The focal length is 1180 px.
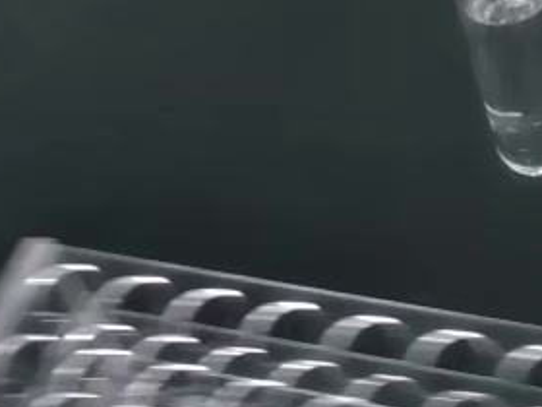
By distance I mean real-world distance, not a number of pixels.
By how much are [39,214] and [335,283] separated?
126mm

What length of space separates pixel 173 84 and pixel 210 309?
117 millimetres

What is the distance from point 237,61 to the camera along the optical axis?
0.494m

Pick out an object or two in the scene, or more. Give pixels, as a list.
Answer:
- clear glass test tube (510, 43)

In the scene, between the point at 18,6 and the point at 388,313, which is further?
the point at 18,6

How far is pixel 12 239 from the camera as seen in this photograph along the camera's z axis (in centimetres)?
45.9

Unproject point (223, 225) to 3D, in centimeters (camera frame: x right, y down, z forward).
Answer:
(-1.8, 0.8, 44.1)

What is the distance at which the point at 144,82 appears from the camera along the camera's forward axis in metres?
0.499

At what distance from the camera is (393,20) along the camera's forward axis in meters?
0.489

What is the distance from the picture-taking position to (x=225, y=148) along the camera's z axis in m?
0.465

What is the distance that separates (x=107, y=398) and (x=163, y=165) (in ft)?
0.339

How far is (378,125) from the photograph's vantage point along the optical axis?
0.455 m

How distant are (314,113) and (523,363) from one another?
5.47 inches

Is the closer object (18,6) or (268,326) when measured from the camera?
(268,326)

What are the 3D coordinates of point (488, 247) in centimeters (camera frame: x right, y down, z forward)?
(7.6, 1.5, 41.1)

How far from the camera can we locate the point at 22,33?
53.4 cm

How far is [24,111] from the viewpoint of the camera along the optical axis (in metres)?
0.502
